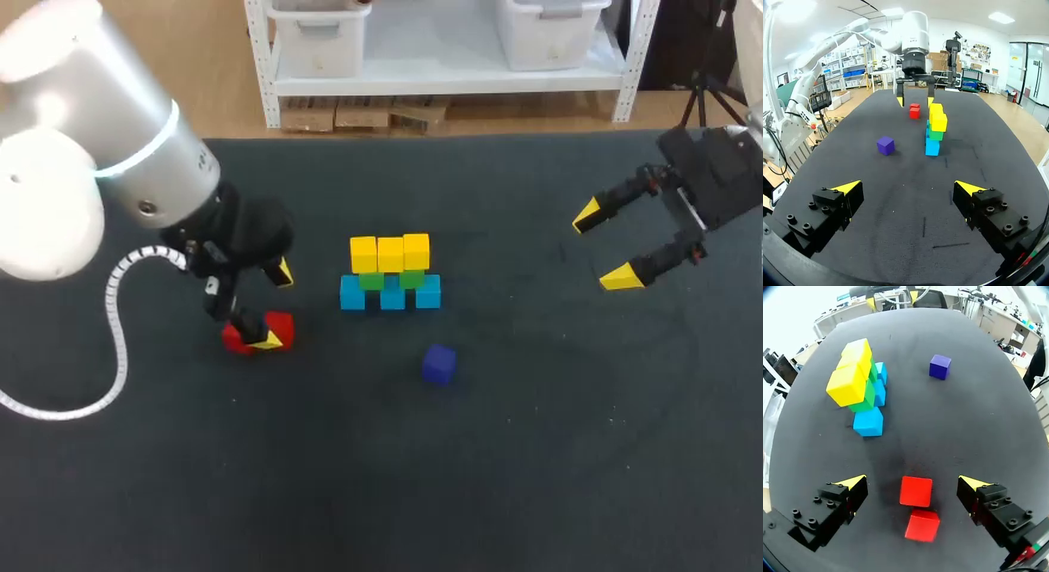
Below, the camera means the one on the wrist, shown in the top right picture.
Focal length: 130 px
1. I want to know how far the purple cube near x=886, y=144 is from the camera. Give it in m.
0.282 m.
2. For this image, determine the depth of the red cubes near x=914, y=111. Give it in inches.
16.9 in.
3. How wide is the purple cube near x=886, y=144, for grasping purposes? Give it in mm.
43 mm.
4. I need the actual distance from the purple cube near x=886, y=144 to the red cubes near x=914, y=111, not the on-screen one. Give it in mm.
195 mm.
